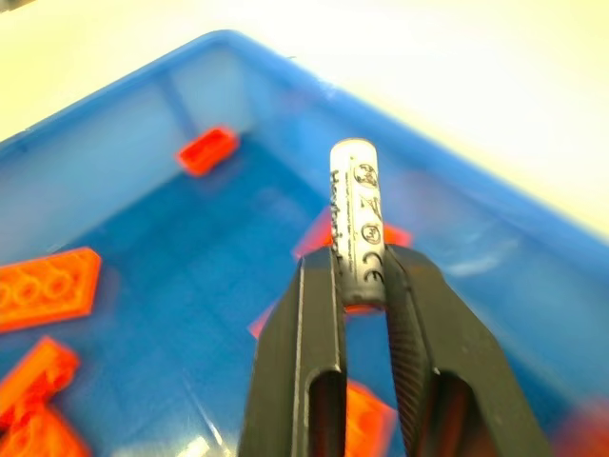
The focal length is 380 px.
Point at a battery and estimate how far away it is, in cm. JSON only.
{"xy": [356, 223], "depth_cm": 9.9}
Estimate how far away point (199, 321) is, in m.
0.172
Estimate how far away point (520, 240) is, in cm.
11.3
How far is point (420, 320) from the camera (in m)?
0.065
